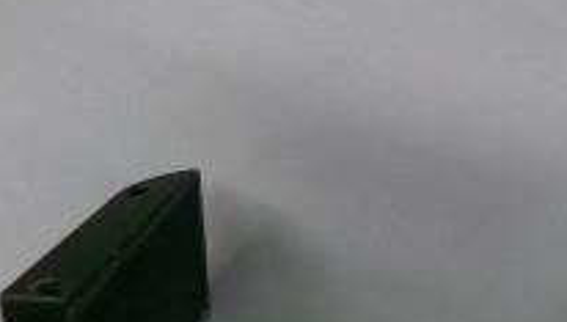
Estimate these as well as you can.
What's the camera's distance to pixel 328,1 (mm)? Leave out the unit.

142

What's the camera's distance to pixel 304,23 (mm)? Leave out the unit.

141

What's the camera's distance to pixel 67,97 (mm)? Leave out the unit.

143

